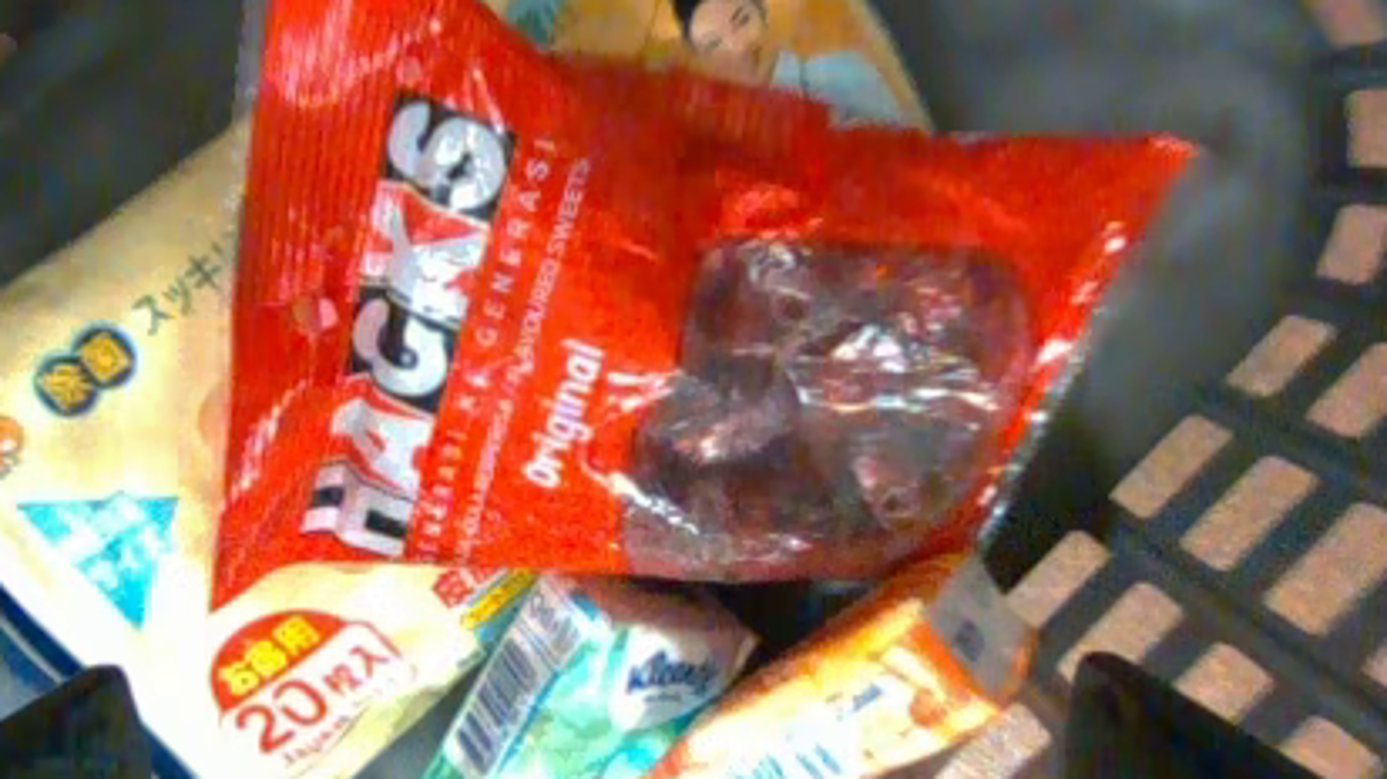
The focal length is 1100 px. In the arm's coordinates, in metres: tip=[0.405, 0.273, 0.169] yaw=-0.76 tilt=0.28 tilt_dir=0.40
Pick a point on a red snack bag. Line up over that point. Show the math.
Red snack bag: pixel (663, 327)
Spot straight below the gripper: (540, 408)
Error right in the image ~ 0.022 m
Error up in the image ~ 0.015 m
Image right, in the arm's axes = (cos(yaw), sin(yaw)) = (cos(-0.76), sin(-0.76)) = (0.725, -0.689)
Image up, in the arm's axes = (-sin(yaw), cos(yaw)) = (0.689, 0.725)
Move = error right * image right + error up * image up = 0.022 * (0.725, -0.689) + 0.015 * (0.689, 0.725) = (0.026, -0.004) m
New position = tip + move = (0.405, 0.273) + (0.026, -0.004) = (0.431, 0.269) m
Distance to move = sqrt(0.026**2 + (-0.004)**2) = 0.026 m
Lined up to begin with (within 0.02 m)? 0.026 >= 0.02, so no
